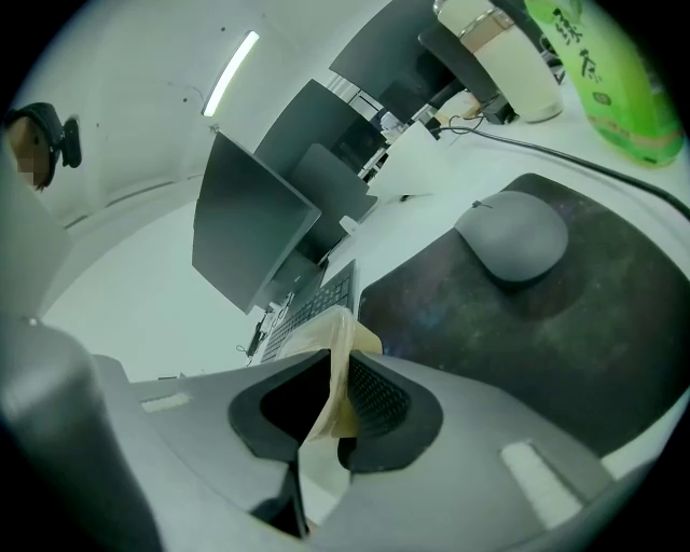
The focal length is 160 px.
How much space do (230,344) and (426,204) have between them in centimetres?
173.4

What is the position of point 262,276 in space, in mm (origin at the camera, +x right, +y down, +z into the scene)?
(-234, 9, 437)

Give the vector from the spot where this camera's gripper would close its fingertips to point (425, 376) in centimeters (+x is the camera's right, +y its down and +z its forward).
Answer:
(4.6, -0.3, -4.0)

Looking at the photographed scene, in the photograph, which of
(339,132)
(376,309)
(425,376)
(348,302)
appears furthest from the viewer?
(339,132)

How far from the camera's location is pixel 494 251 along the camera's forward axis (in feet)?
0.254

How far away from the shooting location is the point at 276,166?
49.7cm

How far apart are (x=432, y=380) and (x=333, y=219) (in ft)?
1.532

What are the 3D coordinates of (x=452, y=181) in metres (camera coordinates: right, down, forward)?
(0.167, -0.142, 0.206)

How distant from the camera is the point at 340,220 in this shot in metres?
0.472

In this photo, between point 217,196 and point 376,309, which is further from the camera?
point 217,196

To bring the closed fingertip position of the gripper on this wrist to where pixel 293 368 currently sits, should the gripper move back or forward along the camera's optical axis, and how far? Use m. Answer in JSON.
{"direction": "back", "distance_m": 0.029}

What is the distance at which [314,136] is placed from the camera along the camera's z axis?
0.440 m

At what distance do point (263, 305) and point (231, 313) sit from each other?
3.150 ft

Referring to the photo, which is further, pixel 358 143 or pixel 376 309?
pixel 358 143

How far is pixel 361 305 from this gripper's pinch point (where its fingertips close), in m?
0.110

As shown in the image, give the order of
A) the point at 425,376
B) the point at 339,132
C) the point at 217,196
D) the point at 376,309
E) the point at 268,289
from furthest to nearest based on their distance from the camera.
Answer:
1. the point at 268,289
2. the point at 339,132
3. the point at 217,196
4. the point at 376,309
5. the point at 425,376

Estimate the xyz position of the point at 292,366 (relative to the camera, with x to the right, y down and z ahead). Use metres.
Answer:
(-0.028, 0.051, 0.080)

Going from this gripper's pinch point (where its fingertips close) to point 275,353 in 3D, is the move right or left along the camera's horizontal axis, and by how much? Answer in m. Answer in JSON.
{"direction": "left", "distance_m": 0.164}

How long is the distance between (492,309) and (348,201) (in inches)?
16.67

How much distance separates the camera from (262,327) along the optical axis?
77.8cm

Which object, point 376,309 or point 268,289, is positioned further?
point 268,289

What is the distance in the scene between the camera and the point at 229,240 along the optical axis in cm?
39.3

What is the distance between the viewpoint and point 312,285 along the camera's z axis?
0.479 metres

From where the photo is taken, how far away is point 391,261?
0.221m

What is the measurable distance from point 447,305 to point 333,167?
416mm

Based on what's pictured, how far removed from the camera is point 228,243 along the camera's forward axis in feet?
1.305

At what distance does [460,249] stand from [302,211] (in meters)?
0.280
